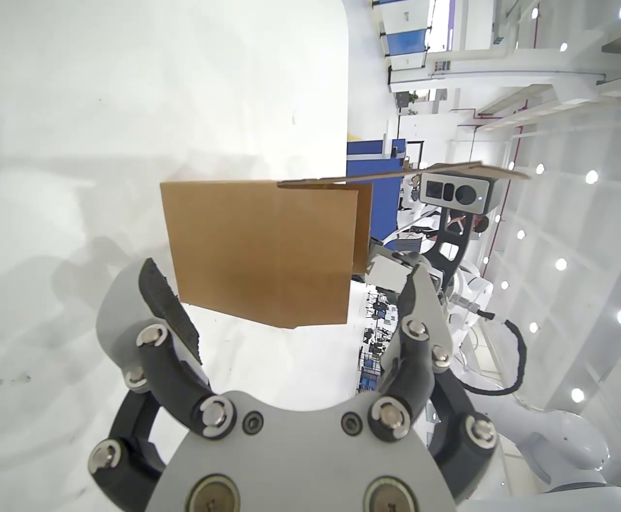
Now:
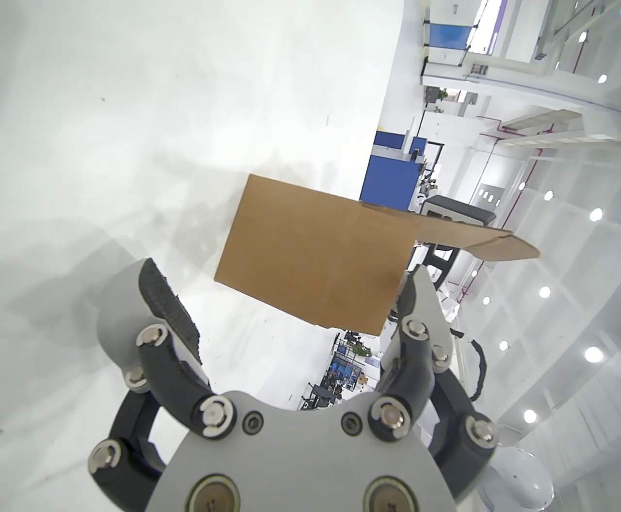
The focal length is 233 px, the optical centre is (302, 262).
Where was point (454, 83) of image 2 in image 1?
[422, 84]
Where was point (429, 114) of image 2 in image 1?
[404, 118]
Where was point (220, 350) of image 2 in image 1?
[225, 329]
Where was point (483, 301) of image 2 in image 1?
[501, 286]
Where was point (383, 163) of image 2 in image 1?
[362, 164]
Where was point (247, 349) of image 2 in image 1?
[253, 334]
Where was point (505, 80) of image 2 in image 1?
[470, 70]
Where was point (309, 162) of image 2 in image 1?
[281, 152]
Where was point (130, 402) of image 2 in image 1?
on the gripper
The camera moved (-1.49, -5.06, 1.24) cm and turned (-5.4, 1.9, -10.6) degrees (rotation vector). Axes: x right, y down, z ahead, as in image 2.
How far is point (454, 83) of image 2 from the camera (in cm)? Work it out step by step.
Match in image 1: (422, 84)
Lens distortion: too large to triangulate
Estimated depth ≈ 446.9 cm
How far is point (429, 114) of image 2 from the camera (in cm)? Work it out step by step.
Match in image 1: (404, 118)
Lens distortion: small
With the camera's turn undone = (404, 118) rotated by (5.4, -1.9, 10.6) degrees = (429, 111)
Disparity in y = 111 - 114 = -3 px, too small to triangulate
Estimated depth ≈ 574.9 cm
